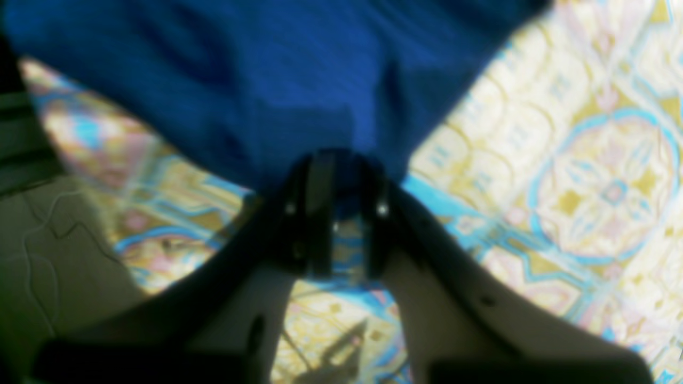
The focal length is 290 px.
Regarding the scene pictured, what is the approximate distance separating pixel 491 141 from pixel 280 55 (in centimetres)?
11.0

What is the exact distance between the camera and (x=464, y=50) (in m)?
0.126

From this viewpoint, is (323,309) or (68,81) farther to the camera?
(323,309)

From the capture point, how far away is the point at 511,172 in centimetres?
15.3

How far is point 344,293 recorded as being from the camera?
17.8 cm

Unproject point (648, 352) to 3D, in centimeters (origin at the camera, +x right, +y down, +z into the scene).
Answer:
(19.9, 10.5, 18.6)

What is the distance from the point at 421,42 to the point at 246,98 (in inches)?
3.12

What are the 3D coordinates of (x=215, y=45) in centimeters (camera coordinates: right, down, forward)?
(-5.4, -6.3, 12.4)

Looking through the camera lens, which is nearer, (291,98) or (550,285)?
(291,98)

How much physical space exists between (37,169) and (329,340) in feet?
0.705

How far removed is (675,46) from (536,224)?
0.103 meters

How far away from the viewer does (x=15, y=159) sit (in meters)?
0.170

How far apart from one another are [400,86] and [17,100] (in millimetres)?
225

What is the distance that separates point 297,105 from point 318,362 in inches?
6.50

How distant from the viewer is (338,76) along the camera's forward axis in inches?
5.04

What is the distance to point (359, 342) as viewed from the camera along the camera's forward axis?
189 mm

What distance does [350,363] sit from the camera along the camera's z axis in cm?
19.4

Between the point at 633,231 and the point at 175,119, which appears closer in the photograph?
the point at 175,119

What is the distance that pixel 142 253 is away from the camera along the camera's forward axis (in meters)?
0.170

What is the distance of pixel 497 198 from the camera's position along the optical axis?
15.7 cm

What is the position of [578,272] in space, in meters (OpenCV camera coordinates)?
(0.138, 0.047, 0.169)
